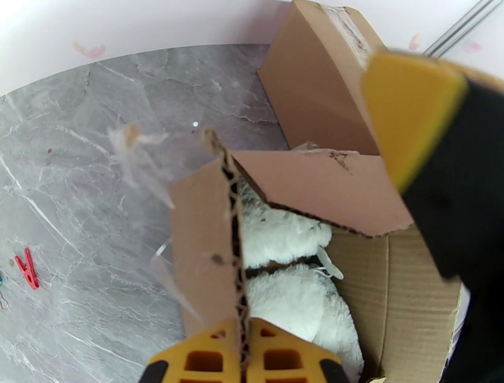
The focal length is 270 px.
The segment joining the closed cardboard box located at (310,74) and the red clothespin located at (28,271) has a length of 446 millimetres.
